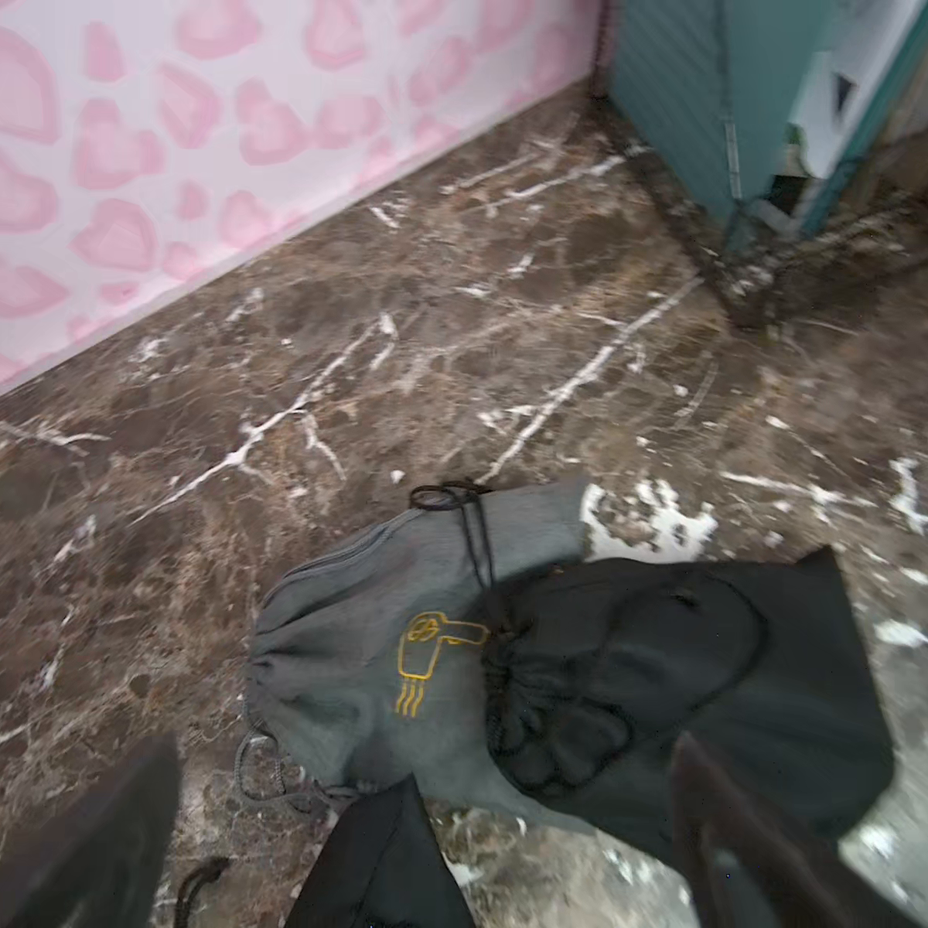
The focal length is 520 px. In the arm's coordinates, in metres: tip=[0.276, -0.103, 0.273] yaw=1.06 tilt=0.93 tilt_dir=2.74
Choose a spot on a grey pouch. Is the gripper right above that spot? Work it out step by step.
Grey pouch: pixel (366, 697)
Spot straight below the gripper: (475, 741)
Gap right in the picture: about -0.062 m
Gap up in the picture: about 0.021 m
Picture right, in the arm's axes = (cos(yaw), sin(yaw)) = (cos(1.06), sin(1.06)) = (0.489, 0.872)
Picture up, in the arm's axes = (-sin(yaw), cos(yaw)) = (-0.872, 0.489)
Move = gap right * picture right + gap up * picture up = -0.062 * (0.489, 0.872) + 0.021 * (-0.872, 0.489) = (-0.049, -0.044) m
Target = tip + move = (0.276, -0.103) + (-0.049, -0.044) = (0.227, -0.147) m
Distance to move = sqrt((-0.049)^2 + (-0.044)^2) = 0.066 m
Lined up (within 0.02 m)? 0.066 >= 0.02, so no
